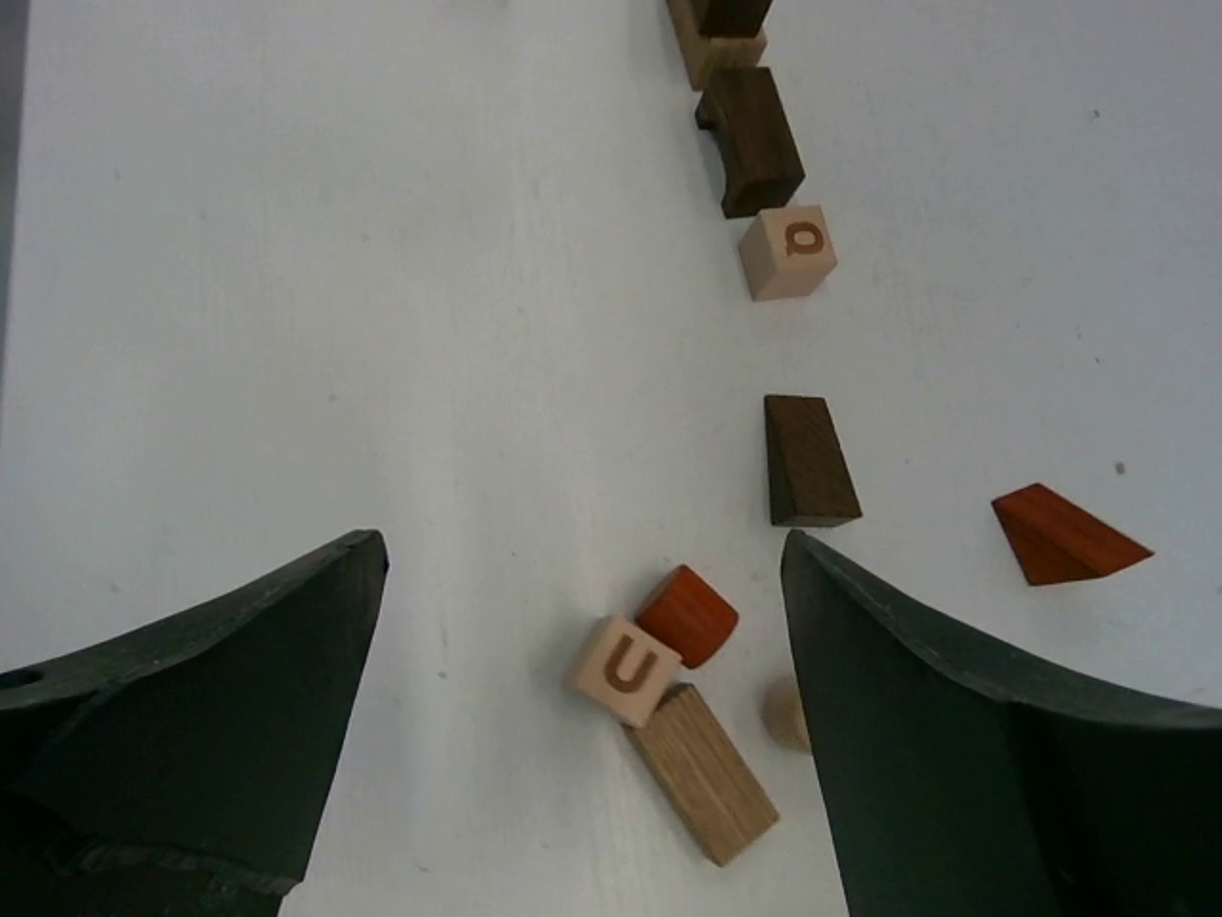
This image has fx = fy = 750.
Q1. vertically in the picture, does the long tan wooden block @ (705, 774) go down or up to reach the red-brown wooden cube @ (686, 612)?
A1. up

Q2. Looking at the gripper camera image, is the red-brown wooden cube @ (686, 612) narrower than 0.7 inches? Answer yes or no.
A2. no

